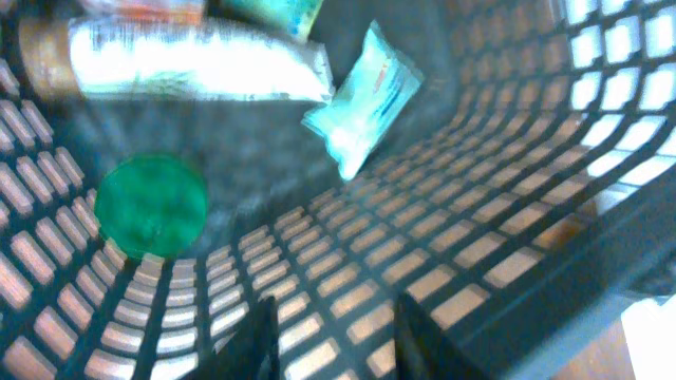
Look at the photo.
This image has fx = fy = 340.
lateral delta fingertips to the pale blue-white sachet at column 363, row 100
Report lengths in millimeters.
Right 23mm.

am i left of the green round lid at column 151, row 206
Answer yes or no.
No.

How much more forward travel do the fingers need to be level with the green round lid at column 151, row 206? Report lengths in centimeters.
Roughly 14cm.

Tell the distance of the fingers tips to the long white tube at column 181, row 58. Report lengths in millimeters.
Roughly 223mm.

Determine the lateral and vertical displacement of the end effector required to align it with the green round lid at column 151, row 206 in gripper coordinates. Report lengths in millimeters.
Left 130mm / down 42mm.

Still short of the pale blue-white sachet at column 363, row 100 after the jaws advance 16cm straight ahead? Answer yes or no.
Yes.

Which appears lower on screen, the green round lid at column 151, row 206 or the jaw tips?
The jaw tips.

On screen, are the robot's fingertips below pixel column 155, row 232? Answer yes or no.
Yes.

